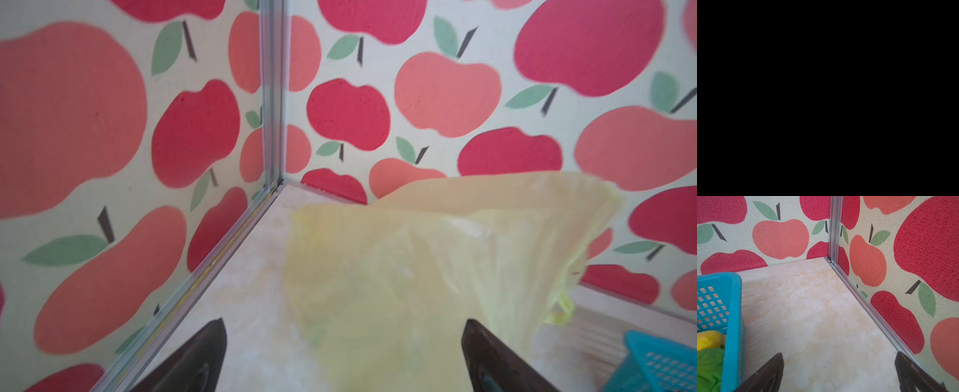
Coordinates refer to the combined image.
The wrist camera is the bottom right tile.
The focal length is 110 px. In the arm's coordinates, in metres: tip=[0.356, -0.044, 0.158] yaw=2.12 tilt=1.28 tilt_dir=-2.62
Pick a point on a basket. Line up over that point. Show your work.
Basket: pixel (732, 319)
Going straight down, the gripper lands at: (830, 391)
Gap right in the image ≈ -0.139 m
Gap up in the image ≈ 0.056 m
Image right, in the arm's axes = (cos(yaw), sin(yaw)) = (cos(2.12), sin(2.12)) = (-0.522, 0.853)
Image up, in the arm's axes = (-sin(yaw), cos(yaw)) = (-0.853, -0.522)
Move = gap right × image right + gap up × image up = -0.139 × (-0.522, 0.853) + 0.056 × (-0.853, -0.522) = (0.025, -0.148) m
Goal = tip + move = (0.356, -0.044) + (0.025, -0.148) = (0.381, -0.192) m
Distance to move = √(0.025² + (-0.148)²) = 0.150 m
Lined up before moving (within 0.02 m)? 0.150 ≥ 0.02, so no
